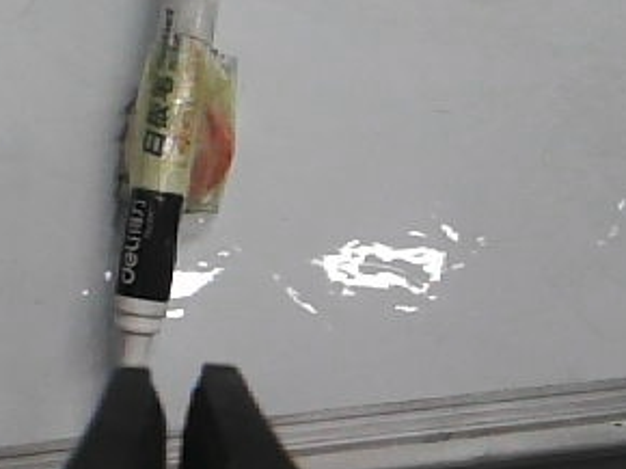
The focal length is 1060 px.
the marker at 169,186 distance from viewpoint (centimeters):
26.9
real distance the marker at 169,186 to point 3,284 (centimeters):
5.5
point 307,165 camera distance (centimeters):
30.3
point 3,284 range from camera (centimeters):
28.2
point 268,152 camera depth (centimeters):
30.0
